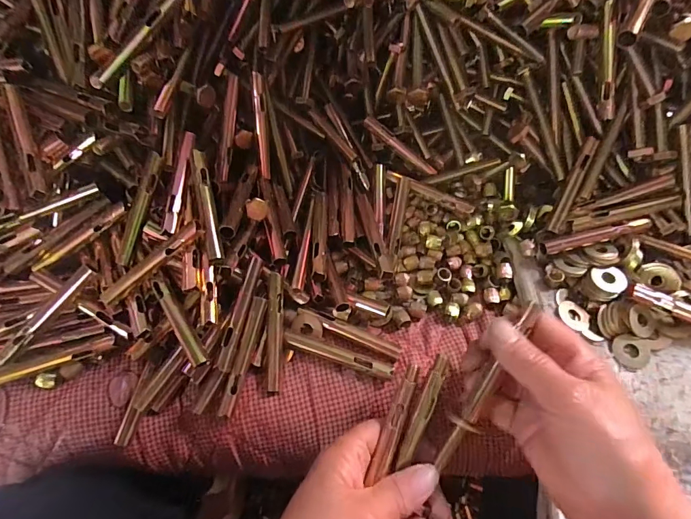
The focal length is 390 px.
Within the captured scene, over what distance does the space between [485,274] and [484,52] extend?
0.638ft

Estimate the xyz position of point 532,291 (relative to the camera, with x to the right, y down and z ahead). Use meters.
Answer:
(0.145, 0.025, 0.307)

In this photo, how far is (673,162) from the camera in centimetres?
31.5

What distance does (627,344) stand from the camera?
0.289 metres

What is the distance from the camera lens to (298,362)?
0.963 feet

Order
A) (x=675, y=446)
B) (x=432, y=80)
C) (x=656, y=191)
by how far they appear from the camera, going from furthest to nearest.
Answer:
(x=432, y=80)
(x=656, y=191)
(x=675, y=446)

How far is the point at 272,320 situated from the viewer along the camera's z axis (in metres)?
0.287

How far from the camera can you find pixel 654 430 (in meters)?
0.265

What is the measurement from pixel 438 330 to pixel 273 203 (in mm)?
168

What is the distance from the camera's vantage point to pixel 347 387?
0.934ft

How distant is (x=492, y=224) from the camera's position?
35.2 centimetres

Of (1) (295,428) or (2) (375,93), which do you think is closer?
(1) (295,428)

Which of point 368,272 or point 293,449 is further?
point 368,272

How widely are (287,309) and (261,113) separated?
6.37 inches

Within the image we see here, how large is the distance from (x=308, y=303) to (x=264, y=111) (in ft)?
0.532

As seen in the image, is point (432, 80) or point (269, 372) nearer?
point (269, 372)

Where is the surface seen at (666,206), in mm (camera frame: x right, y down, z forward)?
(247, -41, 304)

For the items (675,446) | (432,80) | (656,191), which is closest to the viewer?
(675,446)

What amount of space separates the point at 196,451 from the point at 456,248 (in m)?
0.258

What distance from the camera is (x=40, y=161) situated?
0.278m

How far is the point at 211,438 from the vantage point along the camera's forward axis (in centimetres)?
27.8

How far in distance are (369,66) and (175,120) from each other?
17.5 cm

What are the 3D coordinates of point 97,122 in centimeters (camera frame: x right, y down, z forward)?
(-17.6, -9.7, 28.1)
